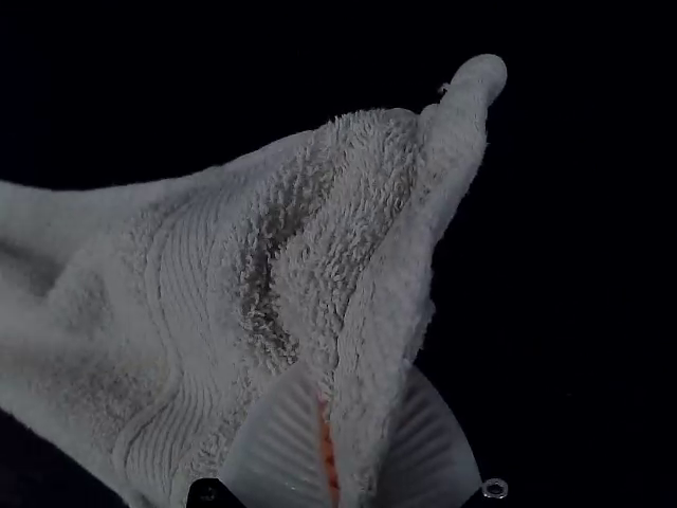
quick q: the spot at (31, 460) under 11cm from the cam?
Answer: No
